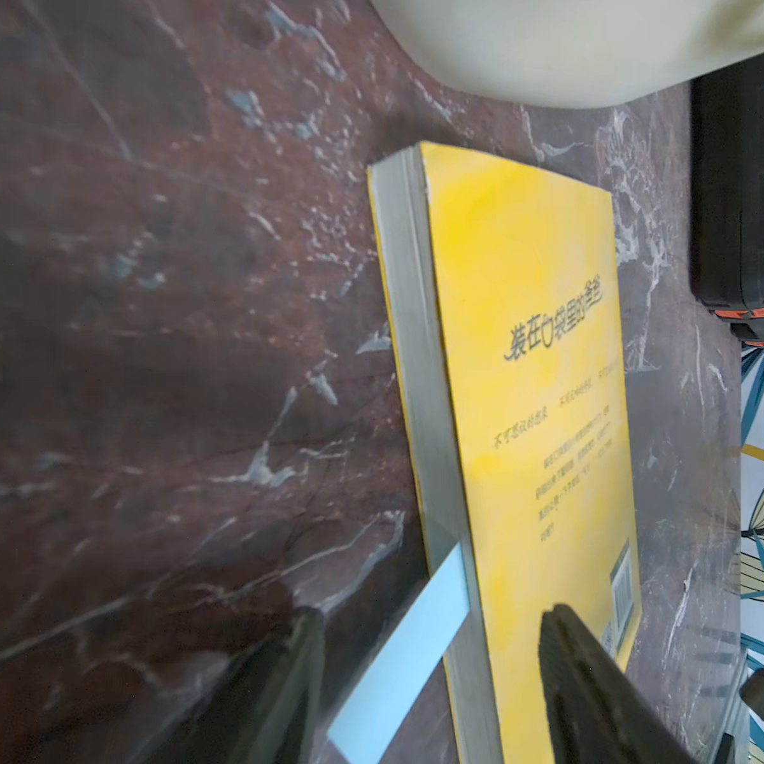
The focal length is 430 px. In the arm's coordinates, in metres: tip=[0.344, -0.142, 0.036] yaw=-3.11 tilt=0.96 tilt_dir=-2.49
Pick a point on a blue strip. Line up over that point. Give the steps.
Blue strip: pixel (382, 698)
Going straight down, the gripper lands at: (361, 590)
Error right in the picture ≈ -0.004 m
Error up in the picture ≈ -0.020 m
Picture right, in the arm's axes = (cos(yaw), sin(yaw)) = (cos(-3.11), sin(-3.11)) = (-1.000, -0.032)
Picture up, in the arm's axes = (-sin(yaw), cos(yaw)) = (0.032, -1.000)
Move = error right × picture right + error up × picture up = -0.004 × (-1.000, -0.032) + (-0.020) × (0.032, -1.000) = (0.003, 0.020) m
Goal = tip + move = (0.344, -0.142) + (0.003, 0.020) = (0.347, -0.122) m
Distance to move = √(0.003² + 0.020²) = 0.02022 m
Lined up to begin with (within 0.02 m)? 0.02022 ≥ 0.02, so no
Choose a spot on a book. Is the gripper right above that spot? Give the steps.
Book: pixel (492, 232)
Going straight down, the gripper lands at: (361, 590)
Error right in the picture ≈ 0.029 m
Error up in the picture ≈ 0.090 m
Picture right, in the arm's axes = (cos(yaw), sin(yaw)) = (cos(-3.11), sin(-3.11)) = (-1.000, -0.032)
Picture up, in the arm's axes = (-sin(yaw), cos(yaw)) = (0.032, -1.000)
Move = error right × picture right + error up × picture up = 0.029 × (-1.000, -0.032) + 0.090 × (0.032, -1.000) = (-0.026, -0.091) m
Goal = tip + move = (0.344, -0.142) + (-0.026, -0.091) = (0.318, -0.233) m
Distance to move = √((-0.026)² + (-0.091)²) = 0.095 m
Lined up (within 0.02 m)? 0.095 ≥ 0.02, so no
